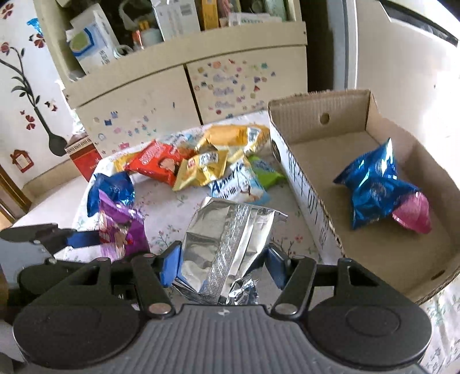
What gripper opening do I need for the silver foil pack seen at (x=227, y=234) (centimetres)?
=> 6.8
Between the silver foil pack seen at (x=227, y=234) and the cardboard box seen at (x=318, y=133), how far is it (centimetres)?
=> 26.3
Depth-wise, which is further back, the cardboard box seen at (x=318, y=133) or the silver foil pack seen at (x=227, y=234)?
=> cardboard box
